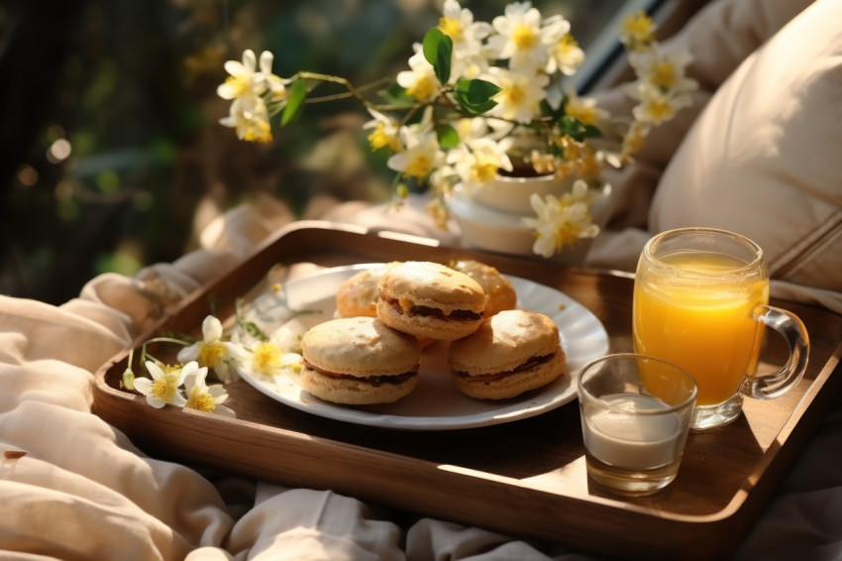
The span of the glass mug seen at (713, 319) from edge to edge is 0.11 m.
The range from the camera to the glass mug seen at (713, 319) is 0.80 m.
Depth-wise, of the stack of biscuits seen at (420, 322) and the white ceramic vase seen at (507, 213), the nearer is the stack of biscuits.
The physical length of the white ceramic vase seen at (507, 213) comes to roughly 0.11 m.
